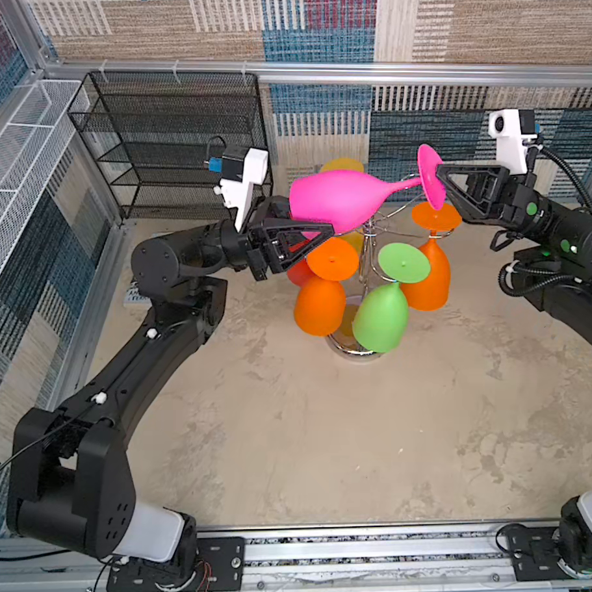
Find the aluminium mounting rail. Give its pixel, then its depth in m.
(300, 577), 0.741 m
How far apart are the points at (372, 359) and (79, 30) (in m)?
0.83
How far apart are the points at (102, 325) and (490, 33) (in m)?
0.97
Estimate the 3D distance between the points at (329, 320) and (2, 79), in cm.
70.9
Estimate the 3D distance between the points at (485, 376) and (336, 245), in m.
0.44
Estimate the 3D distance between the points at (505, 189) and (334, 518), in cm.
57.9
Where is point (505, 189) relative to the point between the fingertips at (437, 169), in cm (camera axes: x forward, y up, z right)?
-0.2, -2.3, 8.0
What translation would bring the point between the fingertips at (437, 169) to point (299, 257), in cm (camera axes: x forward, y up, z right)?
-0.8, -10.4, -16.2
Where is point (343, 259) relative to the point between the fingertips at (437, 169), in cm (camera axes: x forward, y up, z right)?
11.9, -10.8, -10.9
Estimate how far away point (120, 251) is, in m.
1.18
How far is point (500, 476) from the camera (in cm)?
83.1
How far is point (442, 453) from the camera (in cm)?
85.3
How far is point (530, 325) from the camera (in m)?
1.02
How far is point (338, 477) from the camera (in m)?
0.83
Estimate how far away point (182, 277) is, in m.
0.54
